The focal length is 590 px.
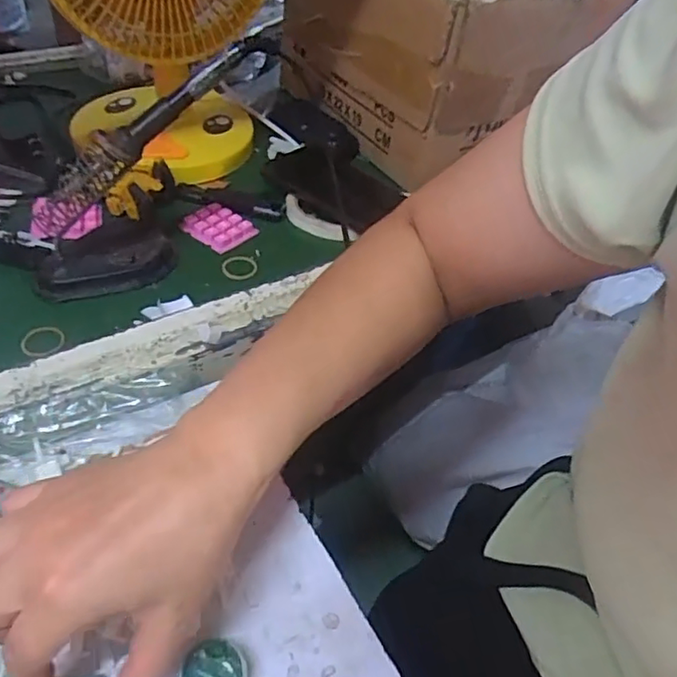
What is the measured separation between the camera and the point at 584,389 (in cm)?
70.3

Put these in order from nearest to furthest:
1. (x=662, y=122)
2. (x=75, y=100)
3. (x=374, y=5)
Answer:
(x=662, y=122) < (x=374, y=5) < (x=75, y=100)

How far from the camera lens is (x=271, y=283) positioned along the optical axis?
48.6 centimetres

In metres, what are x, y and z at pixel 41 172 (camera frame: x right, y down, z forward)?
(-0.301, -0.169, 0.586)

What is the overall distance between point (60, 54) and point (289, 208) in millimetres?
445

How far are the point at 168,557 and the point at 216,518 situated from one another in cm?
2.6

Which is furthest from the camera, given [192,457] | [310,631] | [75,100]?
[75,100]

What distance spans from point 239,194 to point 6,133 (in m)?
0.27

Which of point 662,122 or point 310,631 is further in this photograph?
point 310,631

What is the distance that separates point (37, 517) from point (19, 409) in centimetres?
14.7

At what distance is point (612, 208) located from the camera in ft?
0.83

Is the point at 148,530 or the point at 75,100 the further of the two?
the point at 75,100

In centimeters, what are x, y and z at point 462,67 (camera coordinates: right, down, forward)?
(10.9, -24.1, 54.1)

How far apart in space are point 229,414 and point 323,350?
72 millimetres

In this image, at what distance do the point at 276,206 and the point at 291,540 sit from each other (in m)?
0.34

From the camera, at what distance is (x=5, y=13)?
1.66m

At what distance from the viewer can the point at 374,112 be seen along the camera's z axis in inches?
24.75

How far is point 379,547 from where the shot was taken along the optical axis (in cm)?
96.5

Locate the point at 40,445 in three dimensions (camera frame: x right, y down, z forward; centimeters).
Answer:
(-19.1, 6.9, 36.7)

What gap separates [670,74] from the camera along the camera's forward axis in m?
0.23

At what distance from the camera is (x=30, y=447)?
0.37 meters

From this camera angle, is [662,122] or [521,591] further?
[521,591]

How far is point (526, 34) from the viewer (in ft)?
1.79
